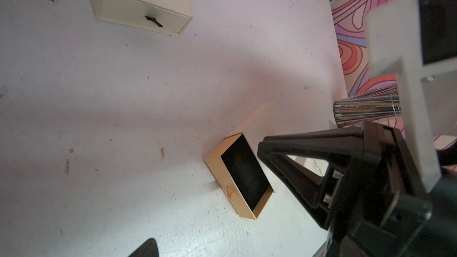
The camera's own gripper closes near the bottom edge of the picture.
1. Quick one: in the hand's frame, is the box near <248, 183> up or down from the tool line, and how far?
54 millimetres down.
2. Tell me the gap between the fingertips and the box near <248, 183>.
133 millimetres.
